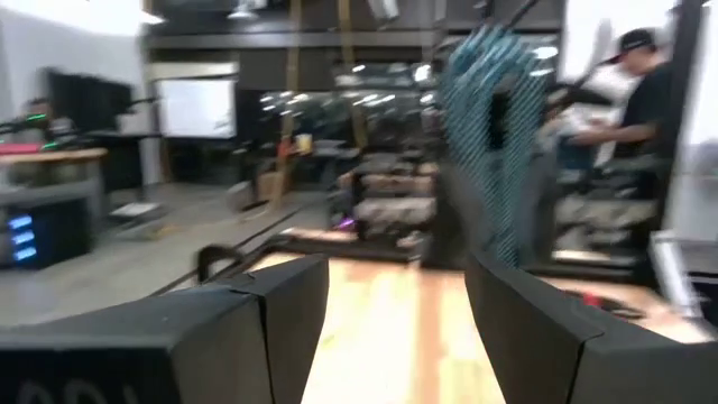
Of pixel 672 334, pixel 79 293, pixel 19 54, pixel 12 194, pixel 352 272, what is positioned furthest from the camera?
pixel 19 54

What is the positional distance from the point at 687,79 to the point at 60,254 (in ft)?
11.02

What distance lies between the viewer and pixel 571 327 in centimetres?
6.1

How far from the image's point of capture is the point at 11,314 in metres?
1.85

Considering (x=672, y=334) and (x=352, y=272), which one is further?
(x=352, y=272)

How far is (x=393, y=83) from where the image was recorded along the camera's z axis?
160.85 inches

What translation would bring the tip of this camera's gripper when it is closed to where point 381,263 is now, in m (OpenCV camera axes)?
(0.030, 0.099, 0.640)

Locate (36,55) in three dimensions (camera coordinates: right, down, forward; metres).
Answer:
(-3.134, -1.441, 3.460)

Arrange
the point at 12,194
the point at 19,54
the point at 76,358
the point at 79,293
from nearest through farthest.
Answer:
the point at 76,358, the point at 79,293, the point at 12,194, the point at 19,54

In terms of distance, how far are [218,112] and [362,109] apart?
5.252 feet

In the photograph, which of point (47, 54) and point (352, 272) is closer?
point (352, 272)

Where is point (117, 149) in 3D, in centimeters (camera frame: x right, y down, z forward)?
(-231.1, -52.5, 339.1)

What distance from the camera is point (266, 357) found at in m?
0.06

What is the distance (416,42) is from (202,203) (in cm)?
312.4

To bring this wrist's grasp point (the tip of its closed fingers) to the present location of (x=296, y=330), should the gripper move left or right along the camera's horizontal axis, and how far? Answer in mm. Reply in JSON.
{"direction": "left", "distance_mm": 24}

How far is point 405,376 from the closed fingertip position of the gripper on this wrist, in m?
0.34

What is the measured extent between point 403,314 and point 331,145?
136.46 inches

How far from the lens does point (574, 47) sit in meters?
3.80

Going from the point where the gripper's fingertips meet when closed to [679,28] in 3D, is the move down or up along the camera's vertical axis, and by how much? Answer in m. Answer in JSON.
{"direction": "up", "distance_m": 0.306}

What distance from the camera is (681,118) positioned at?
0.60m

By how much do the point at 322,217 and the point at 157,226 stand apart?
1.56 m

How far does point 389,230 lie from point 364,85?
160.64 inches

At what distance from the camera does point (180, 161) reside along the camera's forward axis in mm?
4648

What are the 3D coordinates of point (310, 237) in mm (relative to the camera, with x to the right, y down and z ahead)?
(-121, 73, 841)

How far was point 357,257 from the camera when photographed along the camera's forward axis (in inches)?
29.98

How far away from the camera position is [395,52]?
412.0 cm

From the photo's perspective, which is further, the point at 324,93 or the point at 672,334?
the point at 324,93
